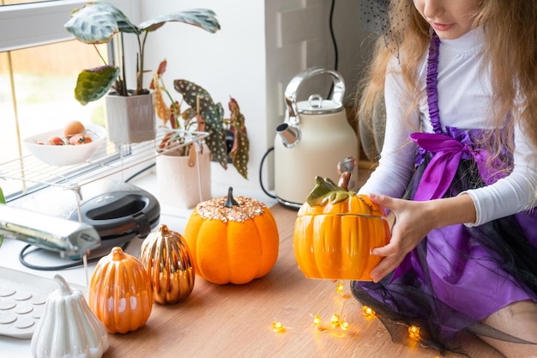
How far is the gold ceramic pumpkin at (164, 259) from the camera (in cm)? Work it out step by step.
Endpoints: (159, 226), (184, 299)
Physical size ≈ 12.3 cm
Size in pixels = √((184 − 159)² + (299 − 226)²) = 77 px
Focal length ≈ 710 px
Distance = focal length × physical size ÷ size in pixels = 710 × 12.3 ÷ 77 = 113.4 cm
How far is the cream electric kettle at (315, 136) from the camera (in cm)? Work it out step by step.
Endpoints: (299, 72), (301, 204)
Physical size ≈ 27.1 cm
Size in pixels = √((301 − 299)² + (204 − 72)²) = 132 px
Distance = focal length × physical size ÷ size in pixels = 710 × 27.1 ÷ 132 = 145.8 cm
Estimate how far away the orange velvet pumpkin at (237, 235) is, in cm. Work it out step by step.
Endpoints: (231, 187), (231, 283)
Physical size ≈ 16.1 cm
Size in pixels = 283 − 187 = 96 px
Distance = focal length × physical size ÷ size in pixels = 710 × 16.1 ÷ 96 = 119.1 cm
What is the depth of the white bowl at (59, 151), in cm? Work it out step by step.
Endpoints: (24, 146), (106, 134)
Physical size ≈ 14.7 cm
Size in pixels = √((106 − 24)² + (146 − 134)²) = 83 px
Distance = focal length × physical size ÷ size in pixels = 710 × 14.7 ÷ 83 = 125.7 cm
